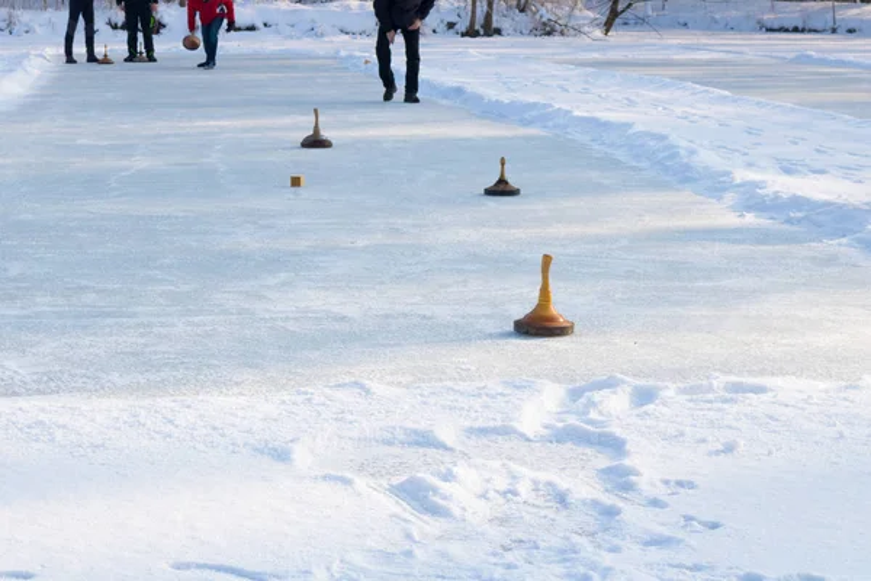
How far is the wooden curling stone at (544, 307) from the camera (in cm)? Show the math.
Edges: (544, 254), (544, 337)
Physical size ≈ 27.9 cm
Apparent size = 337 - 254 = 83 px
Focal length ≈ 1570 px
Depth = focal length · physical size / apparent size = 1570 · 27.9 / 83 = 527.7 cm
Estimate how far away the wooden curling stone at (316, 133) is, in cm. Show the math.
Edges: (316, 107), (316, 148)
Physical size ≈ 30.6 cm
Apparent size = 148 - 107 = 41 px
Depth = focal length · physical size / apparent size = 1570 · 30.6 / 41 = 1171.8 cm
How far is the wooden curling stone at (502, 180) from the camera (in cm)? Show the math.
Edges: (502, 156), (502, 196)
Physical size ≈ 22.9 cm
Apparent size = 196 - 156 = 40 px
Depth = focal length · physical size / apparent size = 1570 · 22.9 / 40 = 898.8 cm
